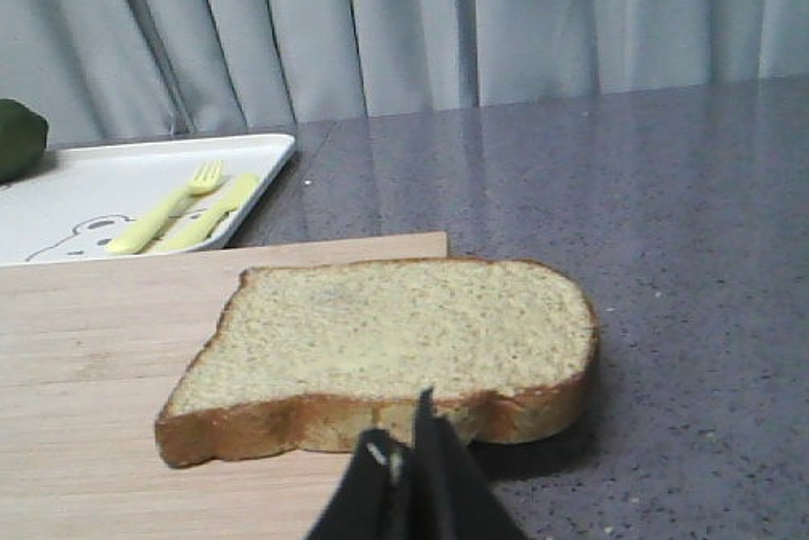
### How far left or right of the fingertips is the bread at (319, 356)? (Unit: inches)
1.2 inches left

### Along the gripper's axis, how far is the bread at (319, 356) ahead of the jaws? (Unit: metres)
0.144 metres

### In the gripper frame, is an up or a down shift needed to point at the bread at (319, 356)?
down

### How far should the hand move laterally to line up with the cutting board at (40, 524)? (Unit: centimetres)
10.7 centimetres left

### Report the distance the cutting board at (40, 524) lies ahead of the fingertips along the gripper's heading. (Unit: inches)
3.7 inches

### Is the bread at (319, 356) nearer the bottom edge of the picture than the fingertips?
no

